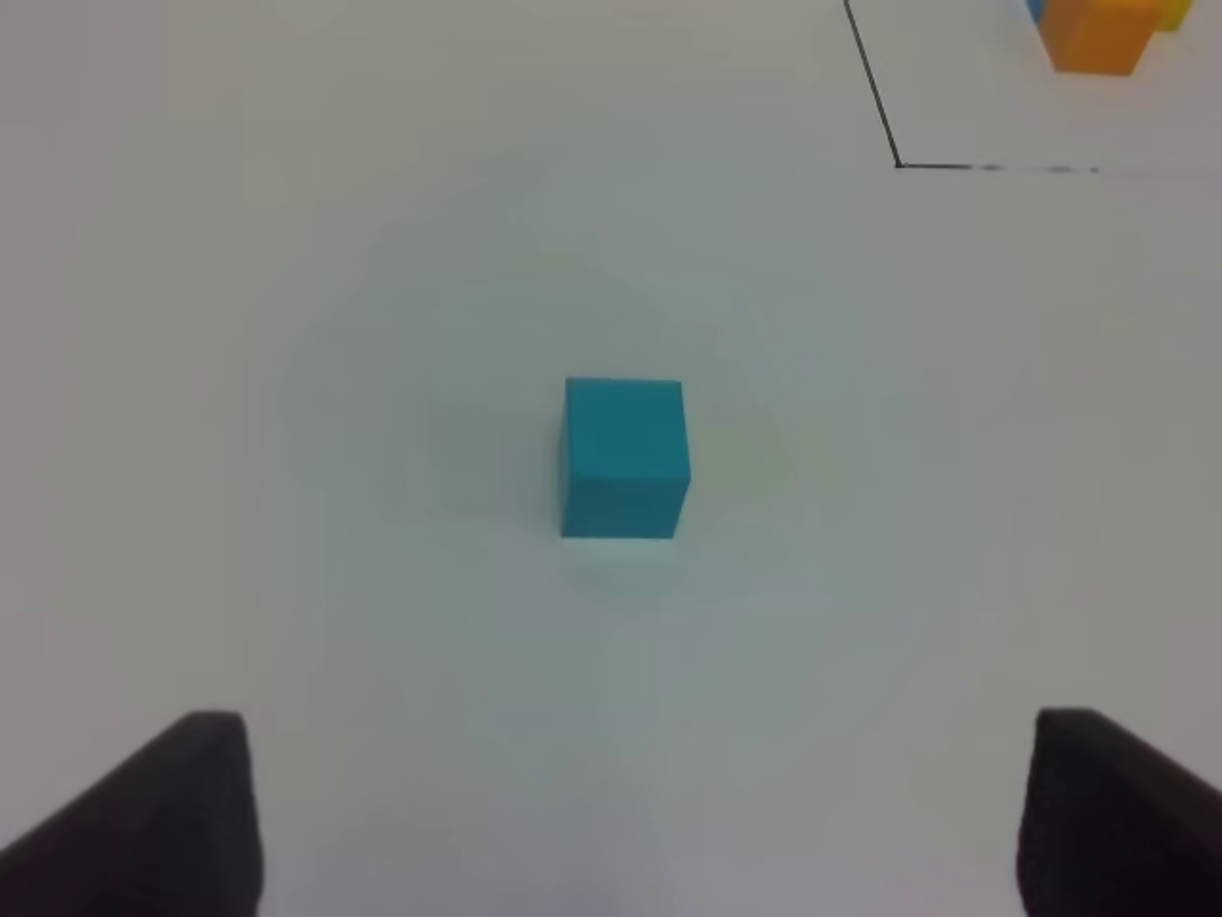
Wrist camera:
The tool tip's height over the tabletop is 0.22 m.
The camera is 0.34 m above the tabletop.
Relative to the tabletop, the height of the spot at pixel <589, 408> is 0.04 m.
